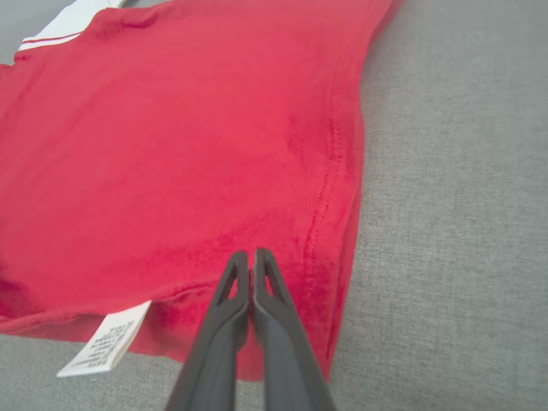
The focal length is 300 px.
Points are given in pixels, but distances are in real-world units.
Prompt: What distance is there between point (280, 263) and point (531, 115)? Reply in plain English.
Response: The actual distance between point (280, 263) and point (531, 115) is close to 5.2 inches.

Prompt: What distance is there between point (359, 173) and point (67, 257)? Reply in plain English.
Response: The actual distance between point (359, 173) and point (67, 257) is close to 7.4 inches.

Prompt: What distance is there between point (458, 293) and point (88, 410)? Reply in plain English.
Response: The actual distance between point (458, 293) and point (88, 410) is close to 7.6 inches.

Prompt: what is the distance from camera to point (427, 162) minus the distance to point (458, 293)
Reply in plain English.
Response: How much farther point (427, 162) is than point (458, 293) from the camera: 1.0 inches.

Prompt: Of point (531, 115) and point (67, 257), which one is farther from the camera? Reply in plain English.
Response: In this photo, of point (67, 257) and point (531, 115), the more distant one is point (67, 257).

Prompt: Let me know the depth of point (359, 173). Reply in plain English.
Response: In this image, the depth of point (359, 173) is roughly 6.0 inches.

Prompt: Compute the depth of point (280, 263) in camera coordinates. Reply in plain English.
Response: Measured from the camera, point (280, 263) is 5.6 inches away.

